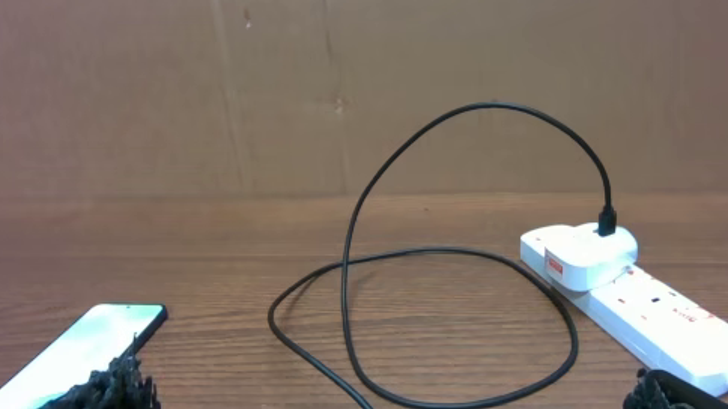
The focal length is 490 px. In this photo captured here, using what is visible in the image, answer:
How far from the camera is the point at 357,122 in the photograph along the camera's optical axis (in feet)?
2.04

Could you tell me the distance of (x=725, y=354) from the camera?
0.29 meters

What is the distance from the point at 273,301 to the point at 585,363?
0.27m

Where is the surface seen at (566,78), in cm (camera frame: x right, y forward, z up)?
(23.4, 54.8, 14.5)

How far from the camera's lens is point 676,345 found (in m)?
0.30

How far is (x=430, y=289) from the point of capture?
17.34 inches

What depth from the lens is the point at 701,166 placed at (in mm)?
549

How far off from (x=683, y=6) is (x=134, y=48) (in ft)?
2.13

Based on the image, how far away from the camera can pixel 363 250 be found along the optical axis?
1.704 feet

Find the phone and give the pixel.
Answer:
(60, 360)

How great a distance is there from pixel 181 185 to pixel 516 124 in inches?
18.43

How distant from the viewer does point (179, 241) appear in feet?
1.93

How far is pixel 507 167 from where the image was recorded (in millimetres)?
603

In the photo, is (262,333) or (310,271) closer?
(262,333)

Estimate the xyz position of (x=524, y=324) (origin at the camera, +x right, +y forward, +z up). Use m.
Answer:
(0.129, 0.381, -0.096)

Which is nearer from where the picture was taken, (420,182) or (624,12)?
(624,12)

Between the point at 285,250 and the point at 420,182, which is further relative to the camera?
the point at 420,182

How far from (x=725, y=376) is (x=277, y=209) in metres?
0.50
